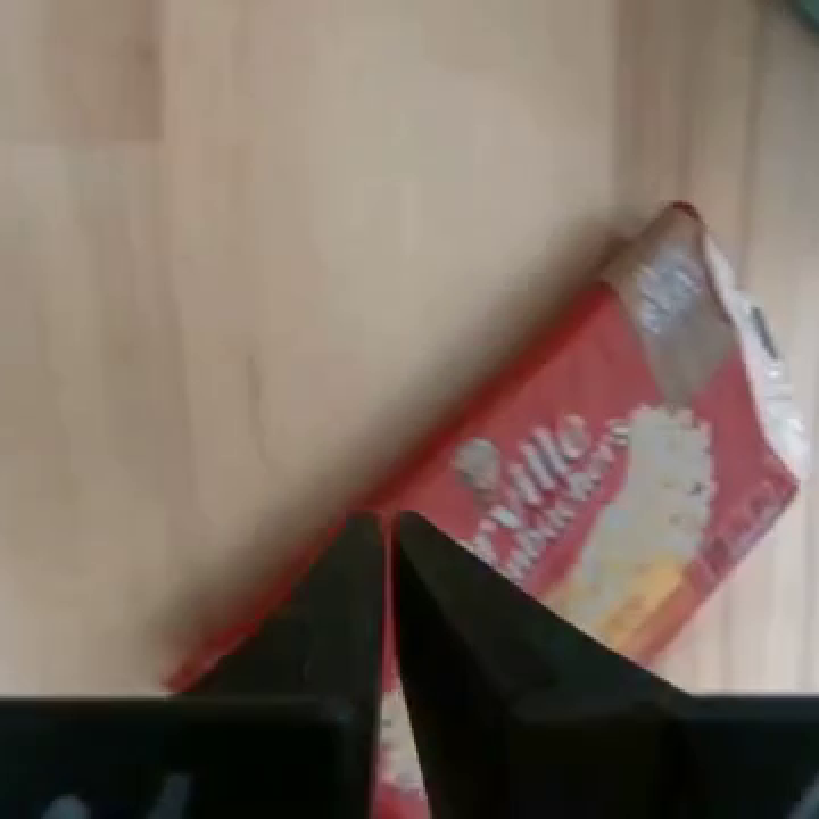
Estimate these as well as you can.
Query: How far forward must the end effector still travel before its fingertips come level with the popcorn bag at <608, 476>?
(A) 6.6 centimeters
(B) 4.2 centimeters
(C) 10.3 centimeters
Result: (A)
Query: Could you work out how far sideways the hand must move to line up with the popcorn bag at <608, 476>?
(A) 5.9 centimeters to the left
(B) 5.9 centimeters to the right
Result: (B)
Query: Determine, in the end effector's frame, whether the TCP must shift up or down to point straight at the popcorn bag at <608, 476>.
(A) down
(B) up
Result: (A)
